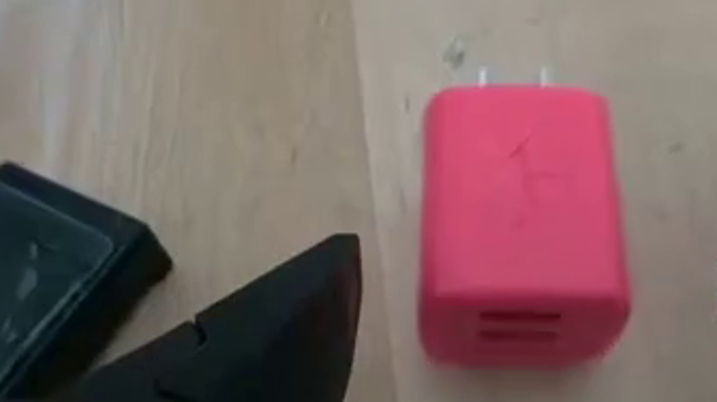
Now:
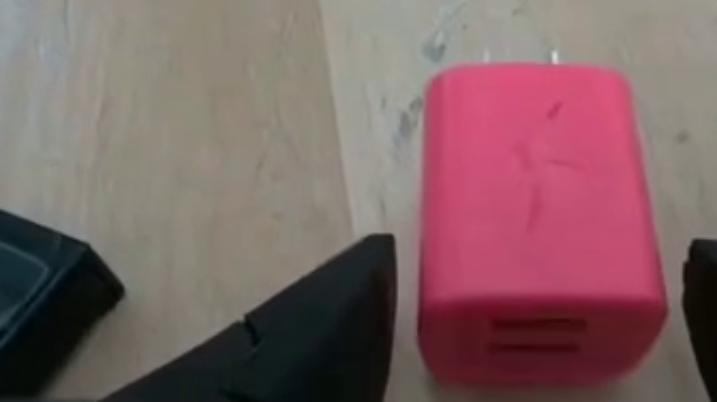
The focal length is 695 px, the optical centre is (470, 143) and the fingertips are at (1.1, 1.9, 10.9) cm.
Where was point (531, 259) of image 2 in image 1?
[515, 259]
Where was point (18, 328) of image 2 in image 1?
[88, 292]
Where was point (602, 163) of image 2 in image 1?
[581, 177]
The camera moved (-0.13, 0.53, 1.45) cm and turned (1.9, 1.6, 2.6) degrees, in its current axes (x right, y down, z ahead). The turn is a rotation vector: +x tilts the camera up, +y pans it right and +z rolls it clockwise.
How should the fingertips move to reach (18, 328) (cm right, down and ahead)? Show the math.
In image 1: (88, 292)
Lens distortion: small
With the camera's turn undone = (88, 292) rotated by (-1.9, -1.6, -2.6) degrees = (67, 337)
Parallax in x = 67 - 18 = 49 px
Pixels from centre = 67 - 470 = -403 px
Depth = (focal length * move right - pixels from centre * move ahead) / parallax = (695 * (-0.13) - (-403) * 1.45) / 49 = (-90.35 - (-584.35)) / 49 = 494 / 49 = 10.1 cm
Right of the camera = (x - centre x) * depth / focal length = (18 - 470) * 10.1 / 695 = -6.6 cm
Down from the camera = (y - centre y) * depth / focal length = (328 - 143) * 10.1 / 695 = 2.7 cm
From the fingertips = (right, down, depth) - fingertips = (-6.6, 2.7, 10.1) - (1.1, 1.9, 10.9) = (-7.7, 0.8, -0.8) cm
Is that point where the fingertips would close? no
